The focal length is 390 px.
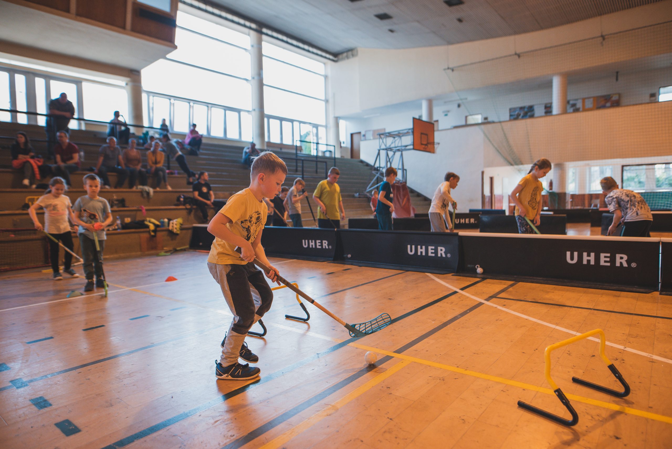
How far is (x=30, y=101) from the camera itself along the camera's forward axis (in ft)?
50.7

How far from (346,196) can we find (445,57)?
28.8 feet

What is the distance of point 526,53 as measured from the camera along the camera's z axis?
55.6 ft

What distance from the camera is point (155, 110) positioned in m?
18.7

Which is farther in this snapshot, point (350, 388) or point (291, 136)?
point (291, 136)

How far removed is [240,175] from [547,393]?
47.2 feet

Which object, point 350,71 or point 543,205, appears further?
point 350,71

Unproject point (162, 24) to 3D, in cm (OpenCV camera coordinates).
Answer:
(-601, -691, 1338)

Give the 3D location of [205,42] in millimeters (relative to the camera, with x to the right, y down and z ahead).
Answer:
(-6824, -9511, 20250)

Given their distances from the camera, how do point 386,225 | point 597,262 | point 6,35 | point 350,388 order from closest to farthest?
1. point 350,388
2. point 597,262
3. point 386,225
4. point 6,35

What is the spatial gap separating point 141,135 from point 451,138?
14.3 m

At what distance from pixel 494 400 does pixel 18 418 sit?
303 centimetres

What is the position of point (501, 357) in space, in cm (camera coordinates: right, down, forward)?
(135, 108, 315)

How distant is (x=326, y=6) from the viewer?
16.7 metres

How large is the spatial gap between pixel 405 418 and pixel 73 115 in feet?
44.0

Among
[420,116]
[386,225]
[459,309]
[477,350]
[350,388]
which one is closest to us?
[350,388]

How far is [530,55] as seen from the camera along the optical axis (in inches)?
665

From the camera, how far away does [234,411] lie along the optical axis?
2455 millimetres

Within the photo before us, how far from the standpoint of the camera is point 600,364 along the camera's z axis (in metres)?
2.97

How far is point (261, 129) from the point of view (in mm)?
21203

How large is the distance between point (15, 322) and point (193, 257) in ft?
17.4

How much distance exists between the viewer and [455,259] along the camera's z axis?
6547 mm
